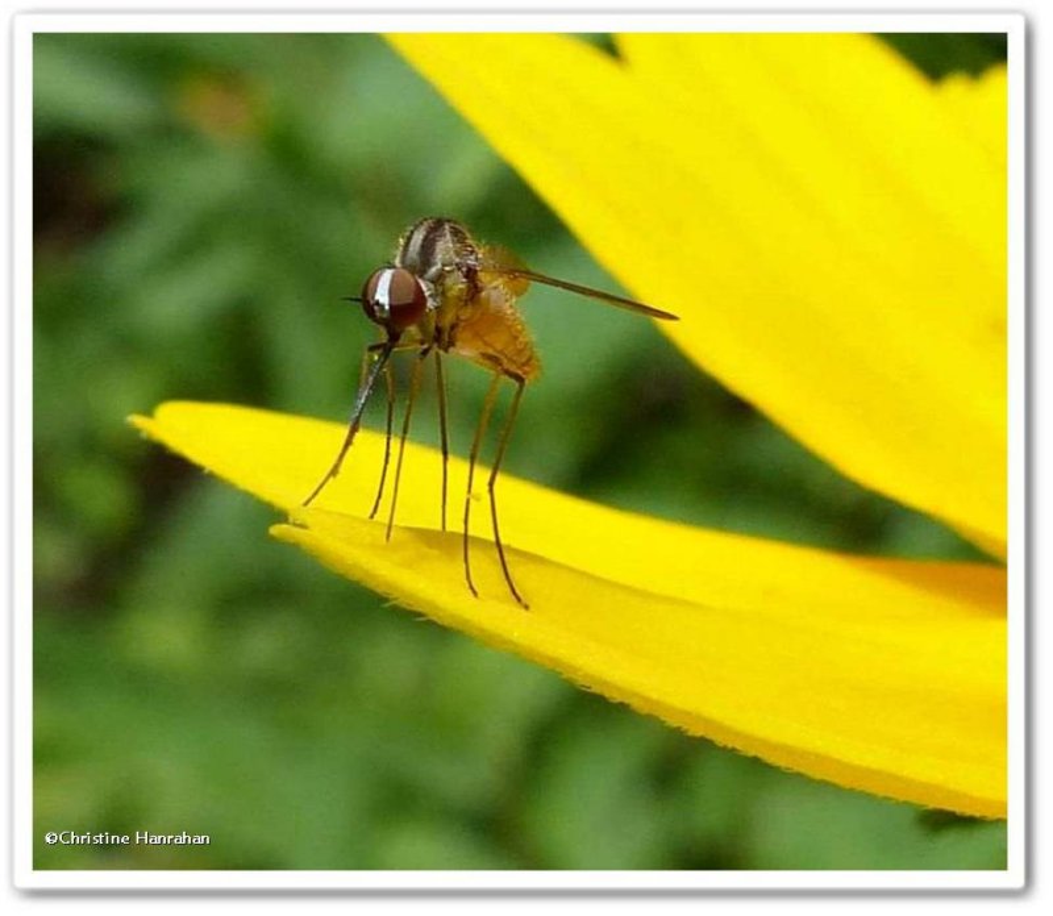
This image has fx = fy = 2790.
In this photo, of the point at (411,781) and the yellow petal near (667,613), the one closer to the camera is the yellow petal near (667,613).
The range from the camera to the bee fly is 0.04m.
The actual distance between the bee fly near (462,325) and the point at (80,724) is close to 0.02m.
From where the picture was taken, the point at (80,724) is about 0.06m away.
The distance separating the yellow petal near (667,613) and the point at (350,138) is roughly 0.02m.
